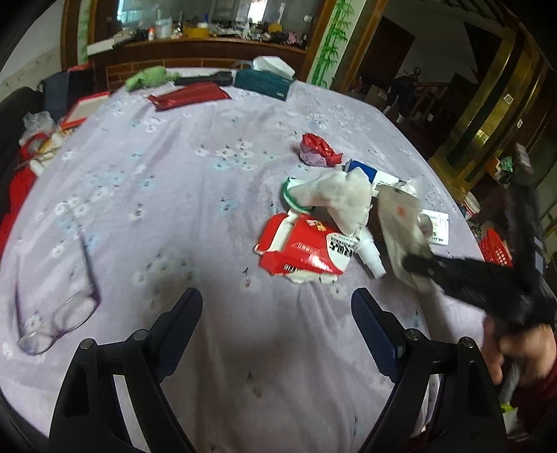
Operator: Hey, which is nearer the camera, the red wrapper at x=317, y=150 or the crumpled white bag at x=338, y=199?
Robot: crumpled white bag
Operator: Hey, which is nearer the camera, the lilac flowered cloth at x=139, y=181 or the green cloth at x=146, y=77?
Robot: lilac flowered cloth
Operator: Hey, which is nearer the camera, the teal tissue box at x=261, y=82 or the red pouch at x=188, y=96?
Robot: red pouch
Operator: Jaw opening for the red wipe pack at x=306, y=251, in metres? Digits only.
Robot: 0.087
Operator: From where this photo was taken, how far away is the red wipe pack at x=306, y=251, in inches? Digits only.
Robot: 7.6
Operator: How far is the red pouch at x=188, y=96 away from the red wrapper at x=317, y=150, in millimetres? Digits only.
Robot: 298
